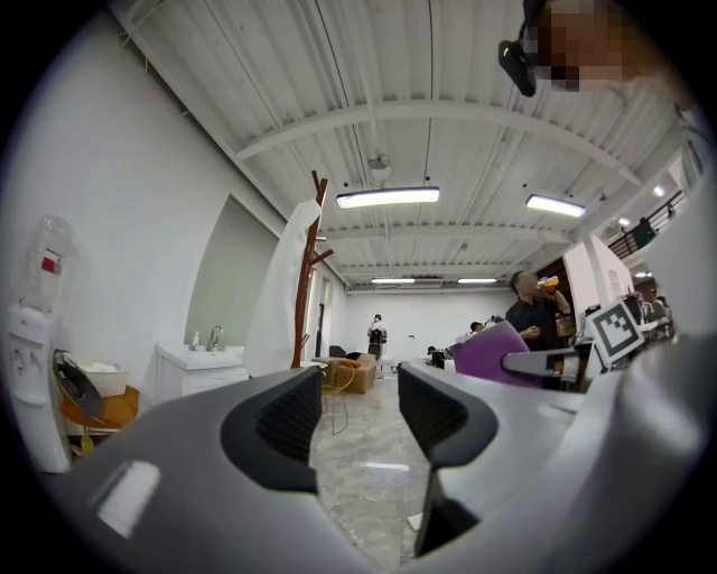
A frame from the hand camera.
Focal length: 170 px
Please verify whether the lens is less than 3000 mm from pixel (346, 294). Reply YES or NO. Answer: NO
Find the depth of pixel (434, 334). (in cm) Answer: 430.9 cm.
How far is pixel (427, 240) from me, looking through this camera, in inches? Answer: It's 119.6 in away.
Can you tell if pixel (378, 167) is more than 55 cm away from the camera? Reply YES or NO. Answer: YES
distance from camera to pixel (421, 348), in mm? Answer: It's roughly 4307 mm from the lens.
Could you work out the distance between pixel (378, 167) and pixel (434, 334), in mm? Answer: About 4260 mm apart.
